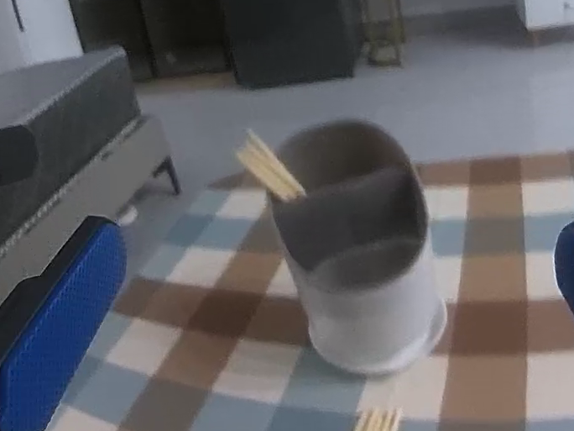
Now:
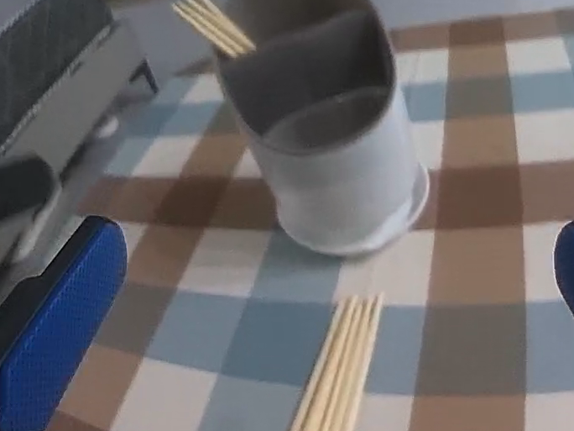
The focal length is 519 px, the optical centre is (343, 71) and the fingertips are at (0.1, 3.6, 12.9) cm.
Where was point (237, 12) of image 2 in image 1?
[289, 158]
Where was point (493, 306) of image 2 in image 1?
[498, 422]
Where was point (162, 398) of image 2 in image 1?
out of view
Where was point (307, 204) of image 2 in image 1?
[339, 328]
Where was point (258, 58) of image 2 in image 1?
[306, 204]
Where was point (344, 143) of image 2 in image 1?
[377, 285]
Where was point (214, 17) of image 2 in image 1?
[270, 163]
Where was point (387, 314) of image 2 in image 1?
[404, 425]
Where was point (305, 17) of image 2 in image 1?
[349, 170]
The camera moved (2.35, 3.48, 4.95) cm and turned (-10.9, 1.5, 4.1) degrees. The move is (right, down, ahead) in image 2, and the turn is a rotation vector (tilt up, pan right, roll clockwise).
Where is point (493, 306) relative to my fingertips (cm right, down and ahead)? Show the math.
Same point in image 1: (498, 422)
Lens distortion: too large to triangulate
Estimated depth ≈ 28.7 cm
Right of the camera ≈ 9.3 cm
Down from the camera ≈ 14.5 cm
From the fingertips = (right, down, depth) - fingertips = (9.3, 14.5, 28.7) - (0.1, 3.6, 12.9) = (9.2, 10.9, 15.8) cm
Would closing now pinch that exact spot? no
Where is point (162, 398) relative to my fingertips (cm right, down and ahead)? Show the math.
Same point in image 1: out of view, so can't triangulate
Estimated depth ≈ 27.3 cm
Right of the camera ≈ -11.8 cm
Down from the camera ≈ 21.3 cm
From the fingertips = (right, down, depth) - fingertips = (-11.8, 21.3, 27.3) - (0.1, 3.6, 12.9) = (-11.9, 17.7, 14.4) cm
Would closing now pinch that exact spot? no
